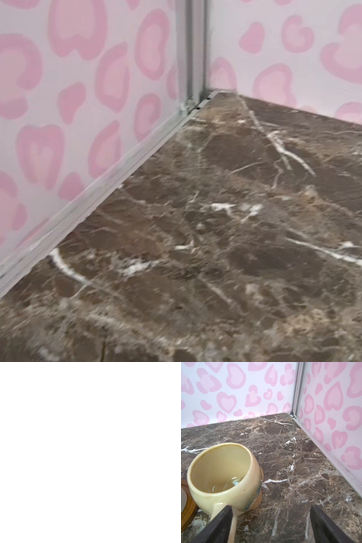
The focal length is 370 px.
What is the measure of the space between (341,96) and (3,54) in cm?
35.9

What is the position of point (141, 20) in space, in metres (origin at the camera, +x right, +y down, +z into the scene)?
(-0.041, -0.159, 0.431)

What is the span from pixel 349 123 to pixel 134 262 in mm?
290

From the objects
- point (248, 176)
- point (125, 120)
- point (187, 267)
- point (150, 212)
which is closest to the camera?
point (187, 267)

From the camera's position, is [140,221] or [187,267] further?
[140,221]

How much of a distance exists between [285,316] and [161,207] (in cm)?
13.6

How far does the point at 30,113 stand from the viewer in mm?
333

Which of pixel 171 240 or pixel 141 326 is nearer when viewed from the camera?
pixel 141 326

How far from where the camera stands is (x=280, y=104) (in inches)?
19.55

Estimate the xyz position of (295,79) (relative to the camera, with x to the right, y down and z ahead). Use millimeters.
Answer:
(144, -115, 472)

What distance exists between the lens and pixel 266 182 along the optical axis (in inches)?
13.52

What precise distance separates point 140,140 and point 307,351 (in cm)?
33.1

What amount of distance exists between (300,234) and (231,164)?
0.104 metres

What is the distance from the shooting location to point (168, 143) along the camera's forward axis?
0.399 metres

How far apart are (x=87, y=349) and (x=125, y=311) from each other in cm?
3.2

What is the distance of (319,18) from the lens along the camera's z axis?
0.428 metres

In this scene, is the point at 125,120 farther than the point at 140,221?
Yes

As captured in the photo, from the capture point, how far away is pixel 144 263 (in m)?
0.272

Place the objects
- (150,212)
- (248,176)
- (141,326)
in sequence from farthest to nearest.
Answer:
(248,176)
(150,212)
(141,326)

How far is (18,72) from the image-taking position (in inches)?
12.38

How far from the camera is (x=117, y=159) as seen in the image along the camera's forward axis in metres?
0.451

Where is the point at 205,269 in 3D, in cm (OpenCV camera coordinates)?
(1.8, 6.1, 26.6)

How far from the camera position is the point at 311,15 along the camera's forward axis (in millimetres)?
430
